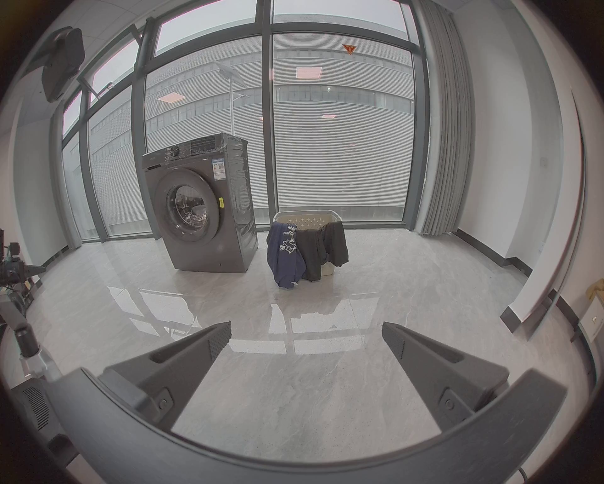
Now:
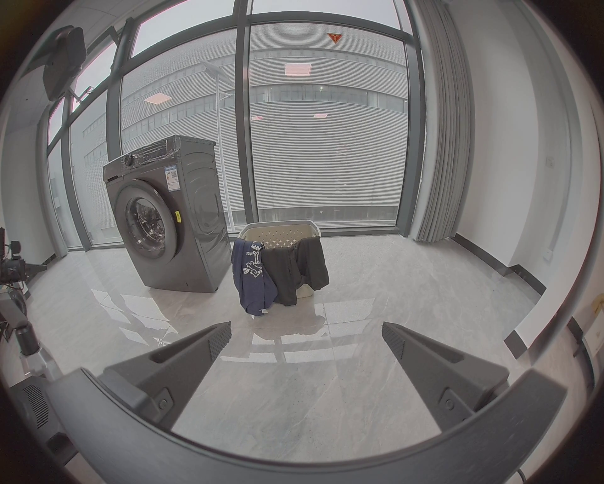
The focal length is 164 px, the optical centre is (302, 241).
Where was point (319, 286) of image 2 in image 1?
[341, 262]
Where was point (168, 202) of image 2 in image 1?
[214, 189]
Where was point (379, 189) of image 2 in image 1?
[386, 188]
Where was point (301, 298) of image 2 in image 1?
[323, 276]
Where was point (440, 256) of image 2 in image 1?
[442, 247]
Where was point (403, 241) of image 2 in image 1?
[409, 234]
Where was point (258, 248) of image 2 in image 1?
[293, 228]
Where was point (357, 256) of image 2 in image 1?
[368, 245]
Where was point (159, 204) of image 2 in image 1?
[203, 191]
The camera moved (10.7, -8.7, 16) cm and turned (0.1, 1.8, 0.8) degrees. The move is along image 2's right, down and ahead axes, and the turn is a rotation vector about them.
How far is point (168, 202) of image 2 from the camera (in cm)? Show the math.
Same point in image 1: (214, 189)
Lens distortion: too large to triangulate
Depth by eye ≈ 60.8 cm
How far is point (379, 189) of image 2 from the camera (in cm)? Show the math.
Same point in image 1: (386, 188)
Lens distortion: too large to triangulate
Depth by eye ≈ 145.7 cm
